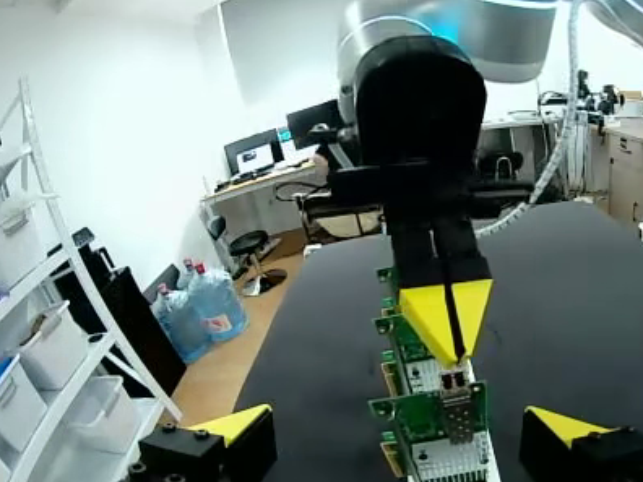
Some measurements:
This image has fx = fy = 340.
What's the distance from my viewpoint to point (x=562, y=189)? Approx. 224 cm
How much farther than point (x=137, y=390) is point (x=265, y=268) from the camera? Approx. 134 cm
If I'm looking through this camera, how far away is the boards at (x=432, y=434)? Approx. 17 cm
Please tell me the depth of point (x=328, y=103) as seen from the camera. Approx. 278 cm
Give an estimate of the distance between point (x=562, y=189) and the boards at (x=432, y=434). Approx. 284 cm
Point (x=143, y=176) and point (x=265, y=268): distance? Approx. 126 cm
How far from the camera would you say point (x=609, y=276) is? Approx. 38 cm
